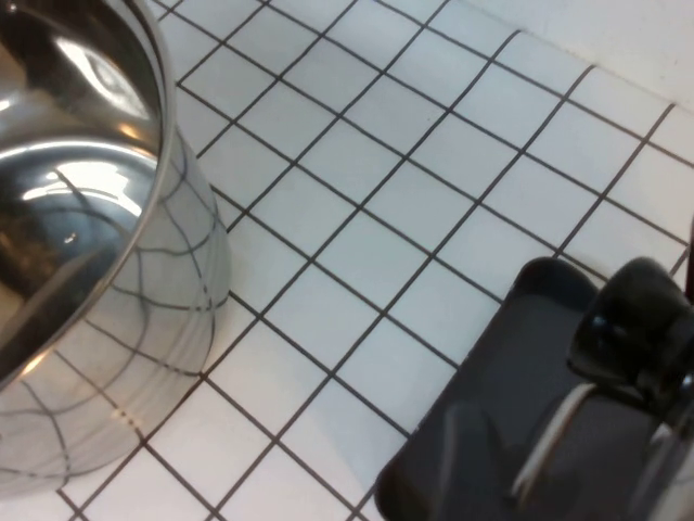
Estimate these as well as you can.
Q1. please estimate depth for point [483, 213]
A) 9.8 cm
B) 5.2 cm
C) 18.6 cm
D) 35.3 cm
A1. D

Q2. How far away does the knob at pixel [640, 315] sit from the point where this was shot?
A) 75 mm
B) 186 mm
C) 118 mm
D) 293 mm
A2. B

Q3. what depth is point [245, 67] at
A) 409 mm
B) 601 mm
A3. A

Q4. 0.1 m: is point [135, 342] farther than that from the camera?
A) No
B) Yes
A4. B

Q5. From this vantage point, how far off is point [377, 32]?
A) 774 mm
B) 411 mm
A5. B

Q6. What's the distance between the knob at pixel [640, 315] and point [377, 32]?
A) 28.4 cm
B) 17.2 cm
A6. A

